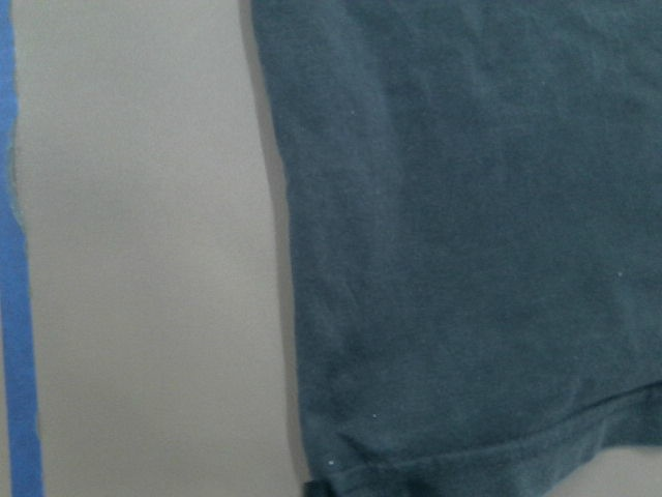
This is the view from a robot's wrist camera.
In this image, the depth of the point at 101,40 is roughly 18 centimeters.
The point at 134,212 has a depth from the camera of 17 centimeters.
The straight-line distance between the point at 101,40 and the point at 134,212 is 7 centimeters.
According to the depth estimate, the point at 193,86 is 18 centimeters from the camera.
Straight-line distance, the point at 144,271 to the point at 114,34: 9 centimeters.
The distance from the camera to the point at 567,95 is 19 centimeters.
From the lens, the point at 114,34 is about 18 centimeters away.
